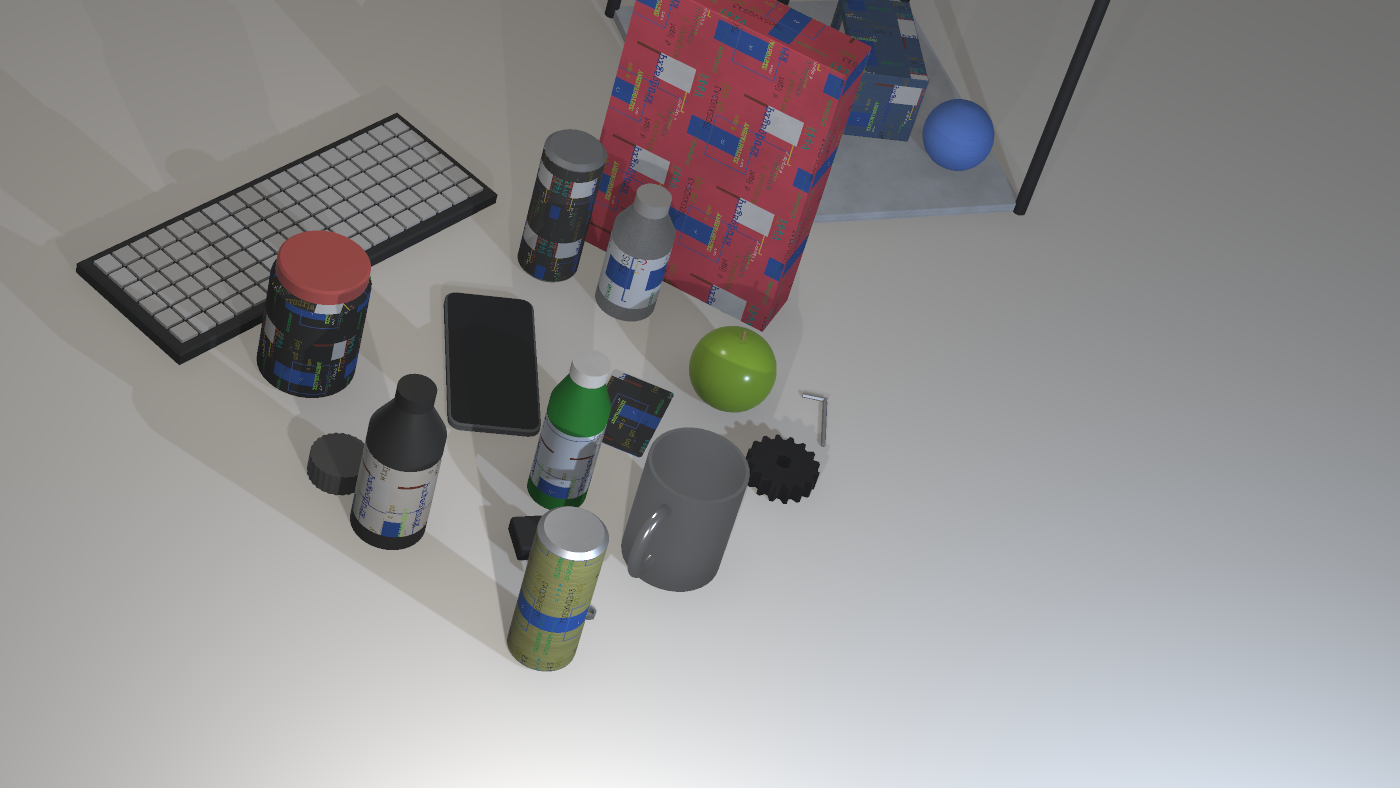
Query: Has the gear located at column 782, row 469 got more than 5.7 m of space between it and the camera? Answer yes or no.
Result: no
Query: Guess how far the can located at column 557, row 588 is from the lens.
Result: around 2.11 m
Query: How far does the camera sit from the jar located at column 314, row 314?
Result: around 2.25 m
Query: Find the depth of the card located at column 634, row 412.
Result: around 2.40 m
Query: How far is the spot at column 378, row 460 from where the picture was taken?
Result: around 2.17 m
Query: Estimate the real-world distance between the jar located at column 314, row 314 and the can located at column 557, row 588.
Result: around 0.32 m
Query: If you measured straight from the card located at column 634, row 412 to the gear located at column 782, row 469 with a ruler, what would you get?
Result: around 0.13 m
